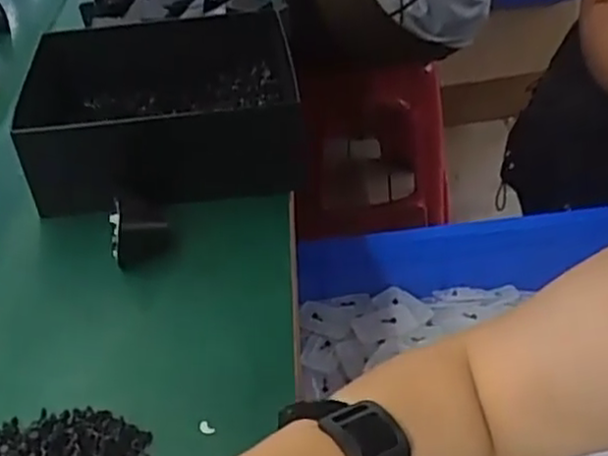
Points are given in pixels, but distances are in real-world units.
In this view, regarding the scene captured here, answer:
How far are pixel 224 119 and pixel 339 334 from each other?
32.8 cm

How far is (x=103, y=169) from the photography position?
1.893 feet

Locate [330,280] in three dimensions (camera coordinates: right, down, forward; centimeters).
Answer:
(3.1, 6.3, 83.3)

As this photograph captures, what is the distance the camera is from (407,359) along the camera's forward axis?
36.3cm

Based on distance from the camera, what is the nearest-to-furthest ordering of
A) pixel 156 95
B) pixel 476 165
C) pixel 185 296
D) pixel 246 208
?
pixel 185 296 < pixel 246 208 < pixel 156 95 < pixel 476 165

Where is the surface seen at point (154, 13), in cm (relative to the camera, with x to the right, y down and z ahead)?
(-17.0, -24.1, 80.7)

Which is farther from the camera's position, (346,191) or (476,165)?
(476,165)

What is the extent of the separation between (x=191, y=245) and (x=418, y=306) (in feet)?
1.167

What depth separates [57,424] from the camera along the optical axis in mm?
417

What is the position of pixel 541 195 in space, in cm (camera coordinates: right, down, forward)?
(31.4, -4.2, 96.8)

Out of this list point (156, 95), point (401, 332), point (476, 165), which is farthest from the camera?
point (476, 165)

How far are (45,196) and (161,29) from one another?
19.6 centimetres

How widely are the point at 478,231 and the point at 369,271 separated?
5.11 inches

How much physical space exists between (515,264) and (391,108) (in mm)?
582

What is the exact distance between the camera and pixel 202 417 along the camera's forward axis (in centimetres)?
43.2

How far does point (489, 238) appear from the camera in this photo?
81.0cm

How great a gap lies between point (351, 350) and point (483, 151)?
3.556ft

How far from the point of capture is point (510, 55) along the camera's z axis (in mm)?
1558

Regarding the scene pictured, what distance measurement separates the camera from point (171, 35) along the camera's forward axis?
26.24 inches

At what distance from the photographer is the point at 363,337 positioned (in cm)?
78.4

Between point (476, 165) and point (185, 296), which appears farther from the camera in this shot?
point (476, 165)

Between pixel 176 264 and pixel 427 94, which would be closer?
pixel 176 264

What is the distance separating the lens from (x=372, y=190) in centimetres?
144.0
